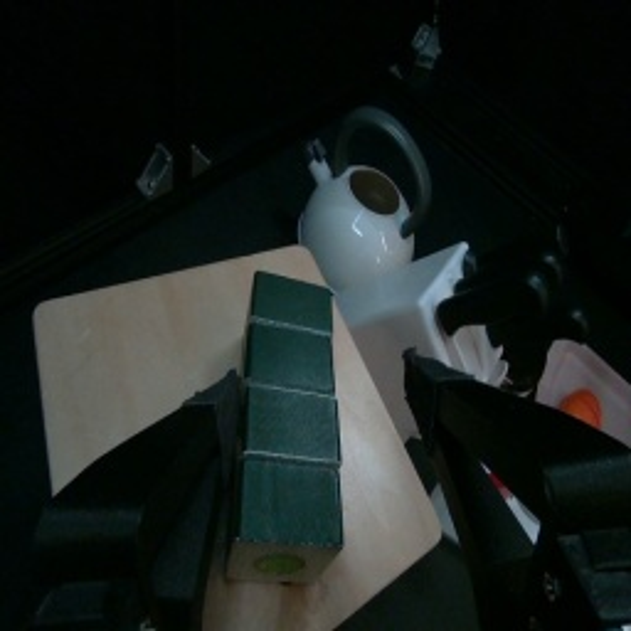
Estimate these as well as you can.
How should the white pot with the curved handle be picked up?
Lift it by the curved grey handle and keep it level so nothing spills from the spout.
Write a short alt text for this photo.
A black gripper reaches over a dimly lit scene with a row of green blocks, a wooden board and a white kettle.
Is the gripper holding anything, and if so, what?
Nothing that can be clearly seen
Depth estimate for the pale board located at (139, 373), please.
16.8 centimetres
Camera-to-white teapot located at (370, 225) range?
31.7 centimetres
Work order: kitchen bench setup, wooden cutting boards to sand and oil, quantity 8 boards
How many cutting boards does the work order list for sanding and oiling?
8 boards
